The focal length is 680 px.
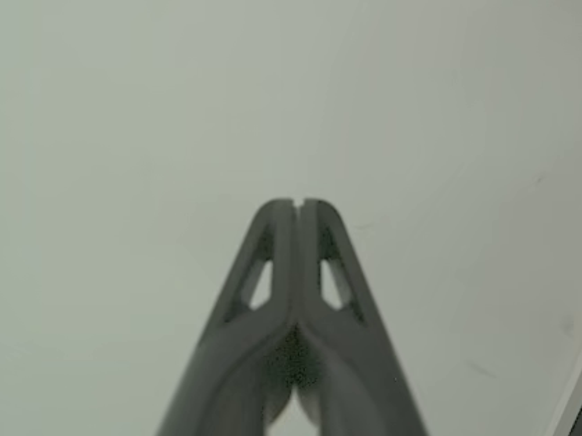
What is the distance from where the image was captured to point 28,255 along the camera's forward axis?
2.448 feet

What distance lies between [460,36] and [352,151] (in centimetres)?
15.3

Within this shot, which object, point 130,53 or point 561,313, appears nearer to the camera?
point 130,53

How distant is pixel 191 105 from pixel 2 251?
0.894 ft

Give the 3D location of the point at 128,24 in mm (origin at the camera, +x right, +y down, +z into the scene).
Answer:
(-147, -175, 609)

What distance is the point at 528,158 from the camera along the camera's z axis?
69.9cm

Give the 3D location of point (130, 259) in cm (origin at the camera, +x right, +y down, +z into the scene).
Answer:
(-17.6, 4.5, 75.5)

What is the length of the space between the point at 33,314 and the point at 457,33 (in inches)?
21.89

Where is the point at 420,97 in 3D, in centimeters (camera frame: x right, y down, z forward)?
(12.6, -11.8, 65.8)

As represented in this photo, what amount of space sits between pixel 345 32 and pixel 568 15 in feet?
0.68

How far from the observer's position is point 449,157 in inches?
27.35

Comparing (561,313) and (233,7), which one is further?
(561,313)

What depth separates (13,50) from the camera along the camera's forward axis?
2.032 ft

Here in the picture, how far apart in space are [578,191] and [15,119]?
580 millimetres

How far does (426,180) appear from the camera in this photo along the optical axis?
27.91 inches

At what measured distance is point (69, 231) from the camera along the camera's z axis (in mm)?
732

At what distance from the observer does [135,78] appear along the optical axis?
2.095 feet

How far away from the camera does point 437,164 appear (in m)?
0.70

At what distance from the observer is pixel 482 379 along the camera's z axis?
873 millimetres

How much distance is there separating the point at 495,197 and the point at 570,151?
89mm
